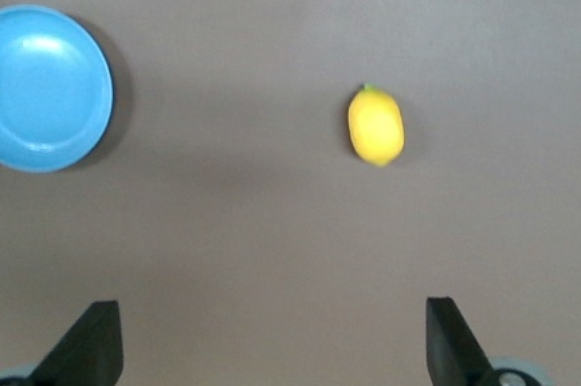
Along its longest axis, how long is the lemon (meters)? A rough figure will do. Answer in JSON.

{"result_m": 0.09}

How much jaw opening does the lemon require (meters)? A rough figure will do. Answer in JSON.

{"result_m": 0.06}

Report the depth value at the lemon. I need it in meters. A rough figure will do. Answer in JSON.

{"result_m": 0.55}

